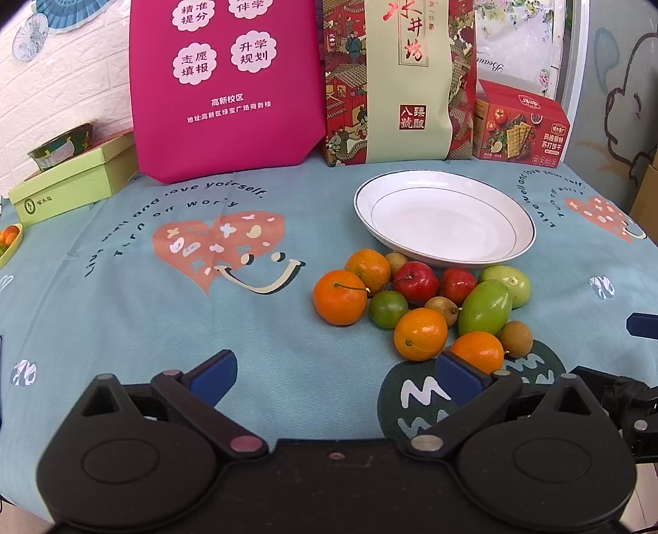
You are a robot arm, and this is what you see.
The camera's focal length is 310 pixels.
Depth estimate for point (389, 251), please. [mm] 291 millimetres.
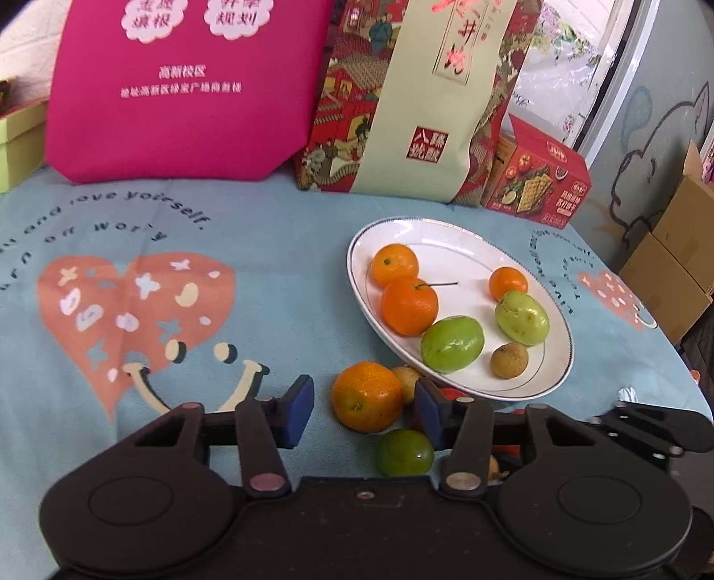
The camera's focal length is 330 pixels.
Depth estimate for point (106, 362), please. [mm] 138 millimetres.
